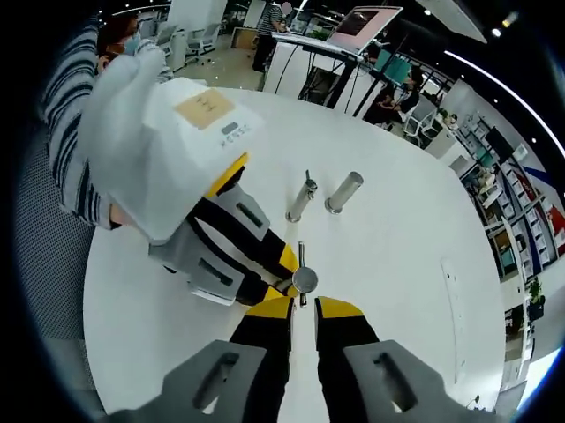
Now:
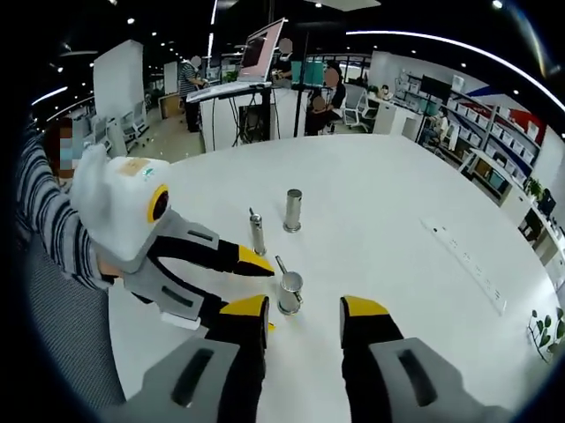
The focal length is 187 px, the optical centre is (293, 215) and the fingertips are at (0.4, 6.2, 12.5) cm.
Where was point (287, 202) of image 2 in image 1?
[344, 181]
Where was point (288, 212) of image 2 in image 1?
[338, 192]
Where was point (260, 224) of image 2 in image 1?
[313, 193]
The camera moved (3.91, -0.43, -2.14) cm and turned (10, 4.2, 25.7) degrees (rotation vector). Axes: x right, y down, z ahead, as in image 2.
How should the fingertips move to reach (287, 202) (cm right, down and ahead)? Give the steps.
In image 1: (344, 181)
Lens distortion: small
With the camera's turn undone = (344, 181) rotated by (-10, -4.2, -25.7) degrees = (317, 198)
Shift in x = 317 − 287 = 30 px
Pixels from centre = 317 − 293 = 24 px
Depth = (focal length × move right − pixels from centre × move ahead) / shift = (187 × 3.91 − 24 × (-2.14)) / 30 = (731.17 − (-51.36)) / 30 = 782.53 / 30 = 26.1 cm
Right of the camera = (x − centre x) × depth / focal length = (287 − 293) × 26.1 / 187 = -0.8 cm
Down from the camera = (y − centre y) × depth / focal length = (202 − 215) × 26.1 / 187 = -1.8 cm
Offset = (right, down, depth) − fingertips = (-0.8, -1.8, 26.1) − (0.4, 6.2, 12.5) = (-1.2, -8.0, 13.6) cm
Would the fingertips close on that exact spot? no
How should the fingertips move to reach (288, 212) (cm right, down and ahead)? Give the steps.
In image 1: (338, 192)
Lens distortion: small
With the camera's turn undone = (338, 192) rotated by (-10, -4.2, -25.7) degrees = (317, 210)
Shift in x = 317 − 288 = 29 px
Pixels from centre = 317 − 293 = 24 px
Depth = (focal length × move right − pixels from centre × move ahead) / shift = (187 × 3.91 − 24 × (-2.14)) / 29 = (731.17 − (-51.36)) / 29 = 782.53 / 29 = 27.0 cm
Right of the camera = (x − centre x) × depth / focal length = (288 − 293) × 27.0 / 187 = -0.7 cm
Down from the camera = (y − centre y) × depth / focal length = (212 − 215) × 27.0 / 187 = -0.4 cm
Offset = (right, down, depth) − fingertips = (-0.7, -0.4, 27.0) − (0.4, 6.2, 12.5) = (-1.1, -6.6, 14.5) cm
Would the fingertips close on that exact spot? no
